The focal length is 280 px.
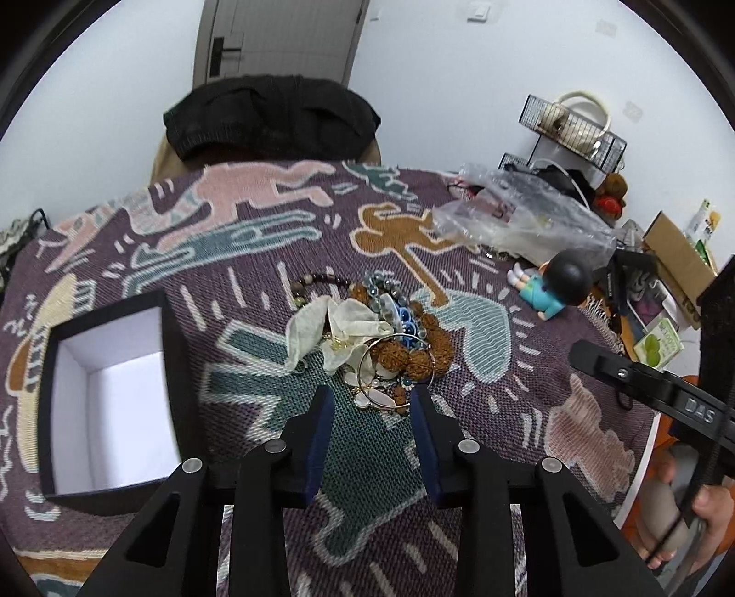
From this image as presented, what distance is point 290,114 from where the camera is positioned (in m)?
0.46

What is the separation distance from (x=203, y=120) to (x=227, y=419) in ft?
1.77

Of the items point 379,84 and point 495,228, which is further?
point 379,84

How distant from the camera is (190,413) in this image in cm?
12.7

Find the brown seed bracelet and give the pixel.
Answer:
(416, 354)

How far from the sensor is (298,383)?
18.5cm

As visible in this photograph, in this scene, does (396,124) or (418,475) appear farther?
(396,124)

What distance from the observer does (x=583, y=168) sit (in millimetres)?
523

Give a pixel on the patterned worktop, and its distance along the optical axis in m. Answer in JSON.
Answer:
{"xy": [368, 459], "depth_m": 0.161}

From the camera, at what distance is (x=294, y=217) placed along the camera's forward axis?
0.32 m

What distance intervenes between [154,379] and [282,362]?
9.9 centimetres

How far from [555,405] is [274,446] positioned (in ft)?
0.78

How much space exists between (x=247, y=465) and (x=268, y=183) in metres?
0.38

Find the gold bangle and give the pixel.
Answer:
(396, 370)

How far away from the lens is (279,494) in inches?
2.50

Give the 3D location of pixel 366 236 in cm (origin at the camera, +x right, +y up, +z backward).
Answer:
(-0.4, 9.5, -31.5)

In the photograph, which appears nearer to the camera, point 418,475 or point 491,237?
point 418,475

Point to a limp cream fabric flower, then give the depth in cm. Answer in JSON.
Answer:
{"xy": [336, 329], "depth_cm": 18.2}

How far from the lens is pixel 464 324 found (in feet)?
0.84

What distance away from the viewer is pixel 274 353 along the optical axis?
19.6cm

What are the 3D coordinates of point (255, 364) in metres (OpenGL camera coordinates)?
(-0.081, -0.032, -0.186)

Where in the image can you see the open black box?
(108, 391)
